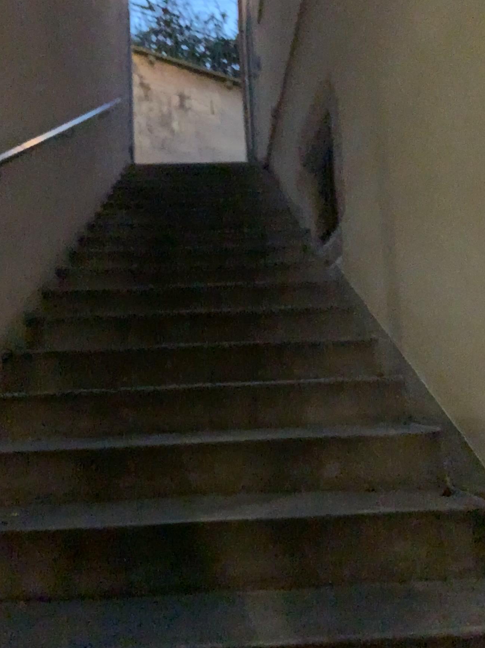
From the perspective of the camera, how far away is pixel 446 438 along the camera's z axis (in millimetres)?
1950

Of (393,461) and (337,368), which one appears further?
(337,368)

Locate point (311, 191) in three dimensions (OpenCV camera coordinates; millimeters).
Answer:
(495, -946, 4273)

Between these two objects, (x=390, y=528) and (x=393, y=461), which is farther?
(x=393, y=461)

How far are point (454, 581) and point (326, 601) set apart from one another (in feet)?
1.17

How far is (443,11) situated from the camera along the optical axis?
176 cm

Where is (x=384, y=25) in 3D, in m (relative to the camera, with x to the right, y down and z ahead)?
(0.53, -1.12, 2.23)

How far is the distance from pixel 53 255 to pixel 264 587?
8.19ft

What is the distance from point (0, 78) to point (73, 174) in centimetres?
134

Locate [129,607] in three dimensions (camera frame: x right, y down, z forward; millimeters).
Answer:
(-279, 695, 1501)

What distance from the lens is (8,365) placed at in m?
2.56

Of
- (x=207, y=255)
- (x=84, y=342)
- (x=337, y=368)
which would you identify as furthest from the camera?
(x=207, y=255)

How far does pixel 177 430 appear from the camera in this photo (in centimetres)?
216

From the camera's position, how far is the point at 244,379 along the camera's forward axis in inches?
98.0

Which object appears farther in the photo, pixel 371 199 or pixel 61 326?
pixel 61 326

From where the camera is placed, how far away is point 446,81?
175cm

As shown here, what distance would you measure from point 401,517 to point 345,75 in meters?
2.11

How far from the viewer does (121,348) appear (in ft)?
8.83

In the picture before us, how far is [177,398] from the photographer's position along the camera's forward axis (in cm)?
234

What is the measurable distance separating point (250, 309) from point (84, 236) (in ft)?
5.72

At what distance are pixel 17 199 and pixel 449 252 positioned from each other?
6.42 ft

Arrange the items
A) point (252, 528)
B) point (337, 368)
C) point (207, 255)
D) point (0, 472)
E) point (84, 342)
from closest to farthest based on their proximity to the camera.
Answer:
point (252, 528), point (0, 472), point (337, 368), point (84, 342), point (207, 255)

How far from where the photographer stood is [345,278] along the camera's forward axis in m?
3.14
